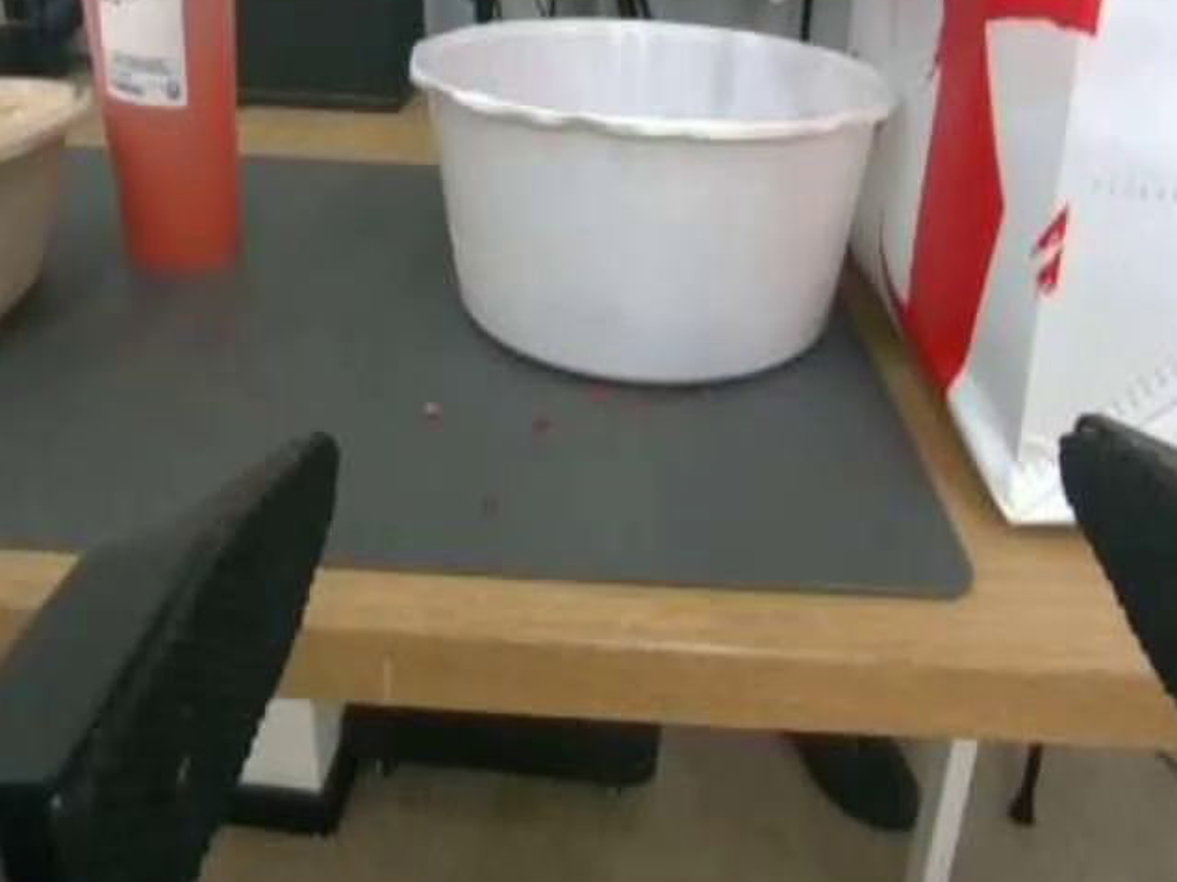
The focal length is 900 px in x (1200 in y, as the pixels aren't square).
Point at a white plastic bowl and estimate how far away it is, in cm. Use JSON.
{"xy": [649, 178], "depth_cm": 34.9}
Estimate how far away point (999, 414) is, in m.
0.318
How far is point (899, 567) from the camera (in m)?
0.298
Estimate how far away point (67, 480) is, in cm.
31.8
